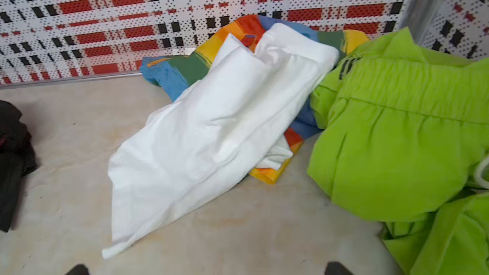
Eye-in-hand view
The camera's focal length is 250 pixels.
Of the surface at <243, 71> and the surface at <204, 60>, the surface at <204, 60> is lower.
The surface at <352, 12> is 2.3 in above the table.
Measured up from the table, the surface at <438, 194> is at 3.0 in.
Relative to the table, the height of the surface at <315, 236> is 0.0 in.
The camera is 12.4 in above the table.
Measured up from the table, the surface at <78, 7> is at 5.1 in.
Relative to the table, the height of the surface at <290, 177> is 0.0 in.
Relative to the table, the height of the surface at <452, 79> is 5.7 in.
